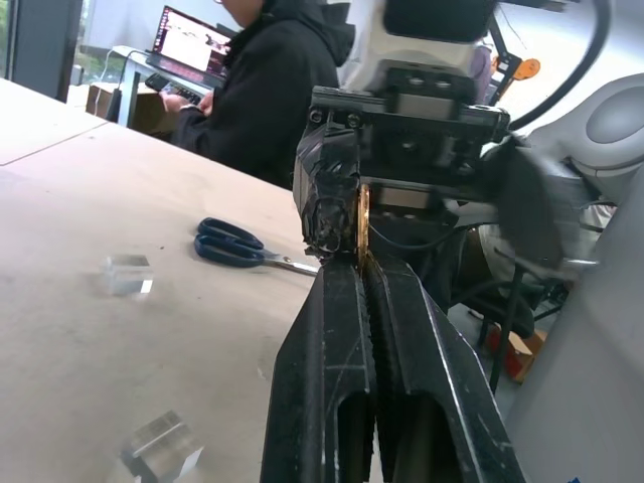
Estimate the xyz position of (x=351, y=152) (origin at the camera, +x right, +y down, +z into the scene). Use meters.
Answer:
(0.009, -0.027, 0.123)

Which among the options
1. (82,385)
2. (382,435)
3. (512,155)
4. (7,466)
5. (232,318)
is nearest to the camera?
(382,435)

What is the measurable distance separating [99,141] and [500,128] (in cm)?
55.0

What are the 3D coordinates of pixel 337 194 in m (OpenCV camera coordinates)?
(0.004, -0.011, 0.096)

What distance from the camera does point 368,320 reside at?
6.8 cm

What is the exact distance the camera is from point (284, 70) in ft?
2.684

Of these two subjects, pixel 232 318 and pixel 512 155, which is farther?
pixel 232 318

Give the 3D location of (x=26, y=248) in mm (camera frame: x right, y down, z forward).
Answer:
(-226, 6, 298)

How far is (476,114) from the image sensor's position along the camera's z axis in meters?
0.139

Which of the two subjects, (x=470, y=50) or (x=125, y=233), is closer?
(x=470, y=50)

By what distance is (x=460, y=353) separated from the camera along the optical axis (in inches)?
2.44

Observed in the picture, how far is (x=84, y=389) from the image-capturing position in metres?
0.219

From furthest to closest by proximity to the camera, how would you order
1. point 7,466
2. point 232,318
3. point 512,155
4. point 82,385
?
1. point 232,318
2. point 82,385
3. point 7,466
4. point 512,155

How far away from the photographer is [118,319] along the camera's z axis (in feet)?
0.907

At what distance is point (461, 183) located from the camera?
146 millimetres

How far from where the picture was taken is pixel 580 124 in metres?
0.255

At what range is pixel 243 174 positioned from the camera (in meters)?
0.702

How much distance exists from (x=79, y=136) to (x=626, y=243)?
0.592 m

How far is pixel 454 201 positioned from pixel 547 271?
0.052 meters

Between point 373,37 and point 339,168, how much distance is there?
6.6 centimetres

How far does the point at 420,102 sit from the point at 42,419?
229 mm

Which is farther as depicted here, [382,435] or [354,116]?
[354,116]

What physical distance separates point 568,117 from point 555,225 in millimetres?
201
